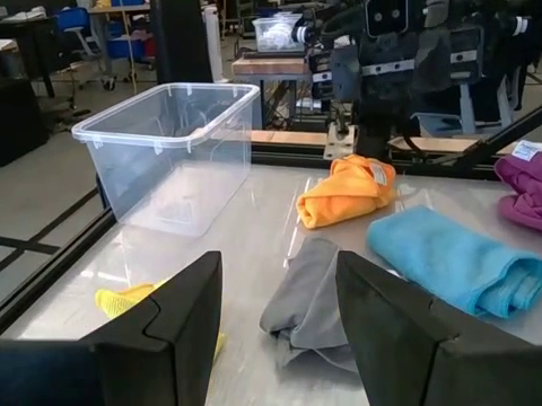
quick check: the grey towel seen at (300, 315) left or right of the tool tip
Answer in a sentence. Relative to the gripper, the grey towel seen at (300, 315) is on the right.
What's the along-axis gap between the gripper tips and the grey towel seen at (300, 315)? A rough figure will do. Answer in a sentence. The approach depth from the fingertips to the grey towel seen at (300, 315) is about 17 centimetres.
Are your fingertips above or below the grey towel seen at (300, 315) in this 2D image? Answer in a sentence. In the 2D image, the fingertips are above the grey towel seen at (300, 315).
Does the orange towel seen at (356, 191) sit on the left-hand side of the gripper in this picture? no
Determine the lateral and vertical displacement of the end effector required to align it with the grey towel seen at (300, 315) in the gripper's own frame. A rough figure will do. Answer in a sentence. The alignment correction needed for the grey towel seen at (300, 315) in the gripper's frame is 3 centimetres right and 14 centimetres down.
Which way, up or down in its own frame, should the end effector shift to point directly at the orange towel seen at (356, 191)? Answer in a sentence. In the gripper's frame, the vertical direction toward the orange towel seen at (356, 191) is down.
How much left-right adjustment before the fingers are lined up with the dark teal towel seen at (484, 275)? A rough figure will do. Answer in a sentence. The left/right displacement of the dark teal towel seen at (484, 275) relative to the tool tip is 22 centimetres right.
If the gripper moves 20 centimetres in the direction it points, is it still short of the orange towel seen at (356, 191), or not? yes
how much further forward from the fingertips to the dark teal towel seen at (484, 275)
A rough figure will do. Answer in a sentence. For the fingertips to be even with the dark teal towel seen at (484, 275), the arm must advance 22 centimetres.
